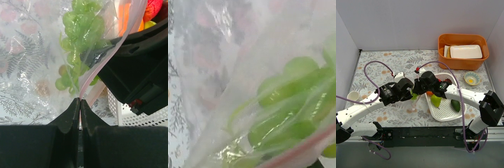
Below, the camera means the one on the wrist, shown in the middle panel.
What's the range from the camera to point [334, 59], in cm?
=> 13.2 cm, roughly.
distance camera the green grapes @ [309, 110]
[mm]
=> Maybe 119 mm.
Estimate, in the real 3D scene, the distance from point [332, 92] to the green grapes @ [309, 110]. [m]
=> Roughly 0.013 m in a straight line.
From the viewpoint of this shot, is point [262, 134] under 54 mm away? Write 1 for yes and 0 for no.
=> 0
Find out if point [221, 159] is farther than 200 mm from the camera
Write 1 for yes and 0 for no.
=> 0
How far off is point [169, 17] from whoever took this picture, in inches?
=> 15.3 in or so.
